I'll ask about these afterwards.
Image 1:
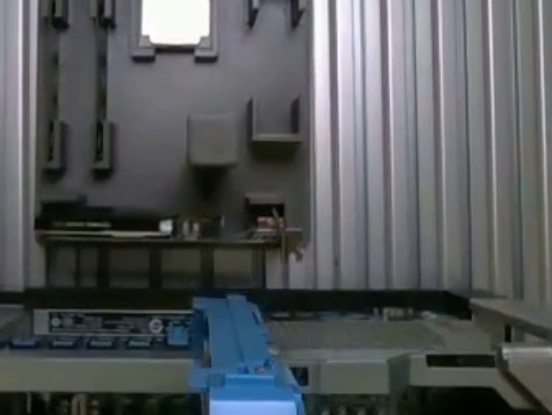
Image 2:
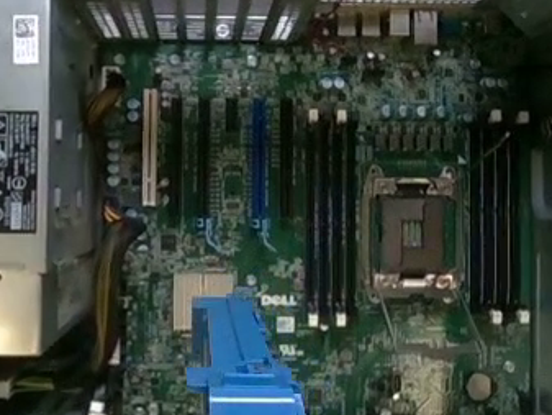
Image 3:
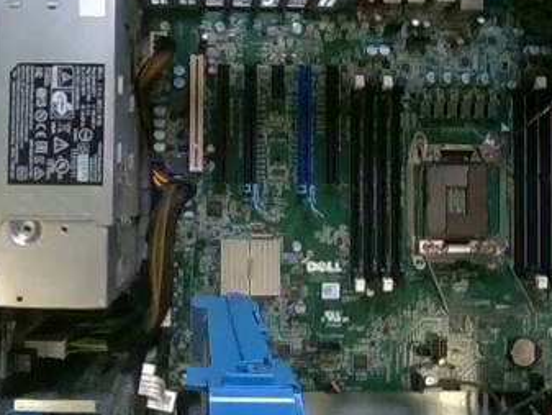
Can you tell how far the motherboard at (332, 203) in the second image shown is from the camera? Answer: ~493 mm
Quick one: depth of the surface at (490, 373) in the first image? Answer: ~355 mm
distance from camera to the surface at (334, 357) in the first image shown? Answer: ~335 mm
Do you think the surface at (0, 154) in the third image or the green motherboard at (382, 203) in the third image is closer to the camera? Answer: The surface at (0, 154) in the third image
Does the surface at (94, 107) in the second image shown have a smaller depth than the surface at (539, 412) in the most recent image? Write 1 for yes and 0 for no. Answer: 1
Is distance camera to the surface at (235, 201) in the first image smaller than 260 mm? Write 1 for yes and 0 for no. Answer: 0
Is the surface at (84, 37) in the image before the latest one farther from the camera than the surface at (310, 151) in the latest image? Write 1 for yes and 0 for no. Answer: 0
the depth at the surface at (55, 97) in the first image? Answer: ~458 mm
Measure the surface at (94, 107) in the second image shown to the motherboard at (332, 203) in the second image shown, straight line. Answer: ~190 mm
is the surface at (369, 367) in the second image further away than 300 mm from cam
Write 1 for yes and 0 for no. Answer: 1
